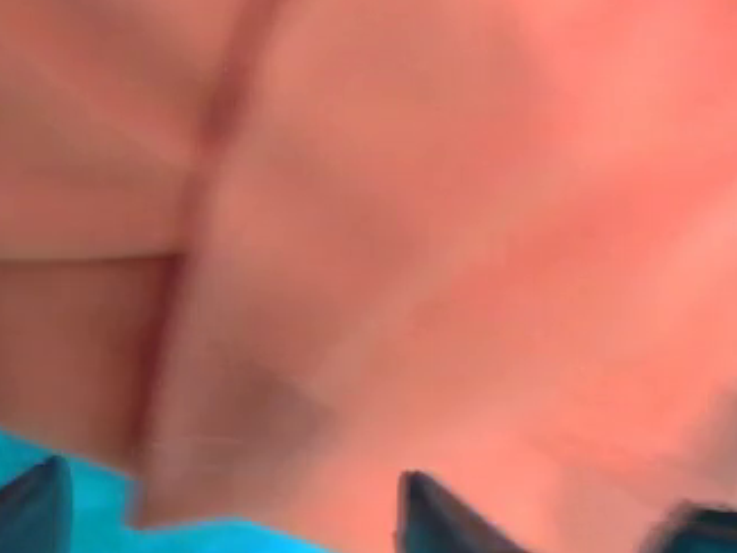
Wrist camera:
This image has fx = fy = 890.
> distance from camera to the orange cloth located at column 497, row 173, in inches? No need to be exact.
The orange cloth located at column 497, row 173 sits about 8 inches away.
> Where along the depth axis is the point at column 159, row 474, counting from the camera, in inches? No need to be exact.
Approximately 7 inches.
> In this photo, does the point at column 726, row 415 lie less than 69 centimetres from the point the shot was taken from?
Yep.
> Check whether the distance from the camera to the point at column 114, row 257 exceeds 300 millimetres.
Nope.
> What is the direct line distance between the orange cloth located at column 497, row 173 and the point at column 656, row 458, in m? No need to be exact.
About 0.14 metres.
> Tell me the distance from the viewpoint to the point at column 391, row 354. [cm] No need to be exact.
The camera is 20 centimetres from the point at column 391, row 354.
